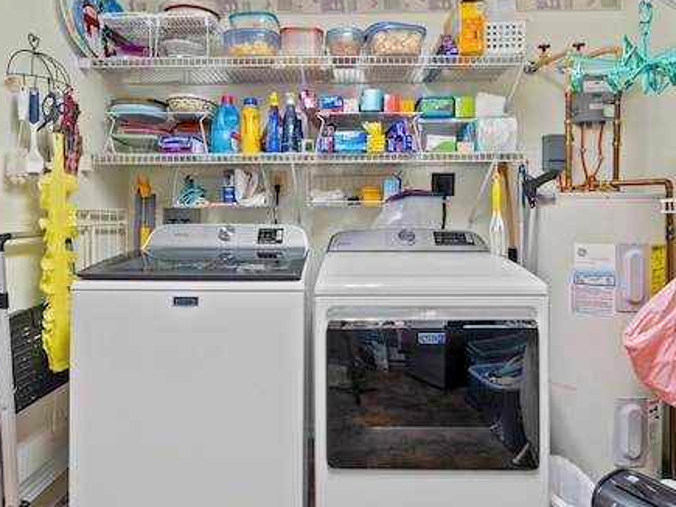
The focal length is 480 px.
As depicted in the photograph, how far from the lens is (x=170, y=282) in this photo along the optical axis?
4.89 feet

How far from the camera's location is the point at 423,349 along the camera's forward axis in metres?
1.45

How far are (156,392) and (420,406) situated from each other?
817 mm

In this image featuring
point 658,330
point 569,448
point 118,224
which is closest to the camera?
point 658,330

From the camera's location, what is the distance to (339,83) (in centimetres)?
235

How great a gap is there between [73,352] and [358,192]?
1.39m

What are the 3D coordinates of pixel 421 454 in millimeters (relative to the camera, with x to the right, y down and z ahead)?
(258, 621, 1499)

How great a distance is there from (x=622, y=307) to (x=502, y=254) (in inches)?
20.6

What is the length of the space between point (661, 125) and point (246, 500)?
7.35 ft

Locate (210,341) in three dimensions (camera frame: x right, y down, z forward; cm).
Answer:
(-40, 27, 148)

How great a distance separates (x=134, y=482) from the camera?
1.50 m

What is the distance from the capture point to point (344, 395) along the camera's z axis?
148 centimetres

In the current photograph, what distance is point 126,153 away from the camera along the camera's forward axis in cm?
211

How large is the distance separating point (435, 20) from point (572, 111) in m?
0.80

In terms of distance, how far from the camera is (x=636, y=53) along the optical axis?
153 centimetres

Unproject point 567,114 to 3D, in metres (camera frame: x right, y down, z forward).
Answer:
(1.00, -0.61, 2.09)

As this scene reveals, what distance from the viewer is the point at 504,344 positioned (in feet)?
4.80

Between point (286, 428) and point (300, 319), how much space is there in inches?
13.4

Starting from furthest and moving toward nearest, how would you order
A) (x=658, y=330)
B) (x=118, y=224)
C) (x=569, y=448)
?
1. (x=118, y=224)
2. (x=569, y=448)
3. (x=658, y=330)

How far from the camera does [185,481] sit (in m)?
1.50

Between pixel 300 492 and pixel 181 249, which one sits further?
pixel 181 249

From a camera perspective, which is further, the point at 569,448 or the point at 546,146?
the point at 546,146

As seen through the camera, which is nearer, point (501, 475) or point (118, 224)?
point (501, 475)
